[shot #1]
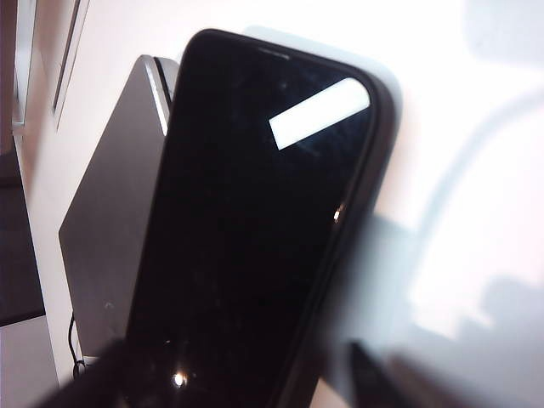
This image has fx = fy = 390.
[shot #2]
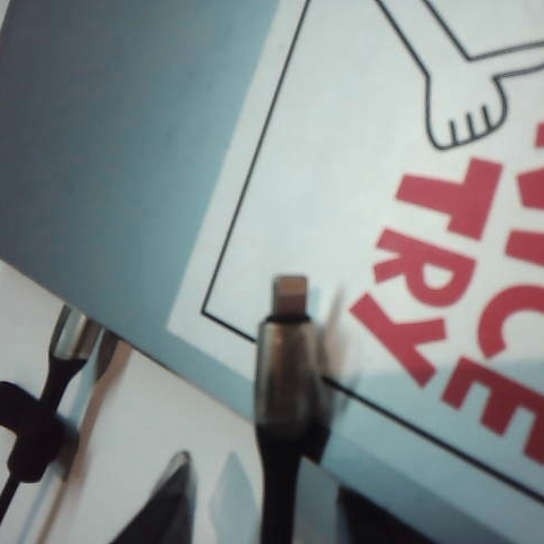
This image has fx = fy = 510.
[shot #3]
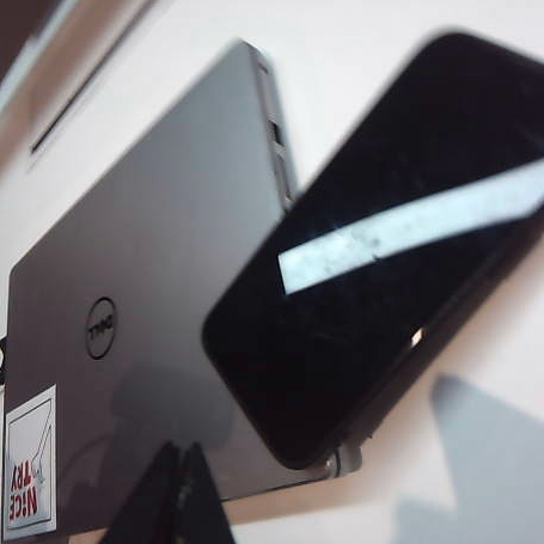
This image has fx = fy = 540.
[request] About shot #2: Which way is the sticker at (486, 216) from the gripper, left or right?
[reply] right
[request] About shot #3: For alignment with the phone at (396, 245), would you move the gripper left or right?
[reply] right
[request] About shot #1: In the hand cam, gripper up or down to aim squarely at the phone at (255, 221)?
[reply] up
